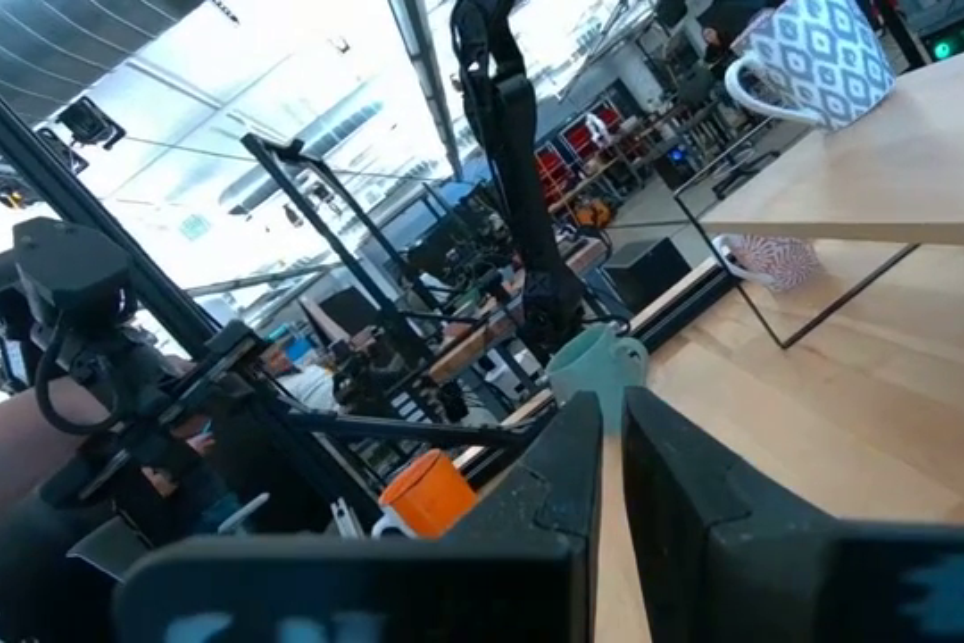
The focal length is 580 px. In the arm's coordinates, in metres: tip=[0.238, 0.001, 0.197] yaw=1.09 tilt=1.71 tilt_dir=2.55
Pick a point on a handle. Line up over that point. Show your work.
Handle: at (750, 61)
Spot straight below the gripper: below the image
Offset right in the image ≈ 0.213 m
Offset up in the image ≈ 0.376 m
Image right, in the arm's axes = (cos(yaw), sin(yaw)) = (cos(1.09), sin(1.09)) = (0.462, 0.887)
Image up, in the arm's axes = (-sin(yaw), cos(yaw)) = (-0.887, 0.462)
Move = offset right * image right + offset up * image up = 0.213 * (0.462, 0.887) + 0.376 * (-0.887, 0.462) = (-0.235, 0.363) m
Target = tip + move = (0.238, 0.001) + (-0.235, 0.363) = (0.003, 0.364) m
Distance to move = sqrt((-0.235)^2 + 0.363^2) = 0.432 m
Lined up before the move (within 0.02 m)? 0.432 >= 0.02, so no
